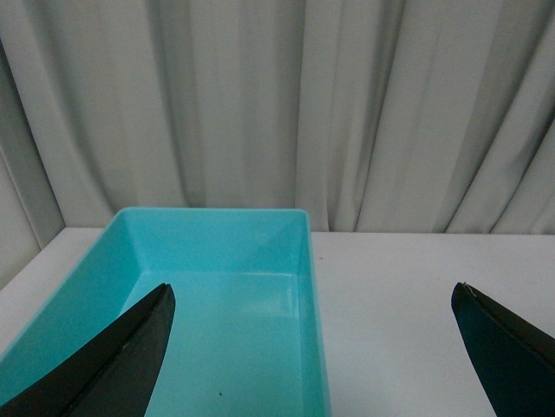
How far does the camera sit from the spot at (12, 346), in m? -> 0.264 metres.
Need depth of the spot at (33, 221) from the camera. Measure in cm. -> 51.9 centimetres.
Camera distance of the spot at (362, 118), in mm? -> 475 millimetres.
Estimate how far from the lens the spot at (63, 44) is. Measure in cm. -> 42.6 centimetres.
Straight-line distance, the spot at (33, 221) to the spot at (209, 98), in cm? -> 33.1 centimetres.
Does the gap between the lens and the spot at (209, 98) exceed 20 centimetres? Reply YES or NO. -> YES.
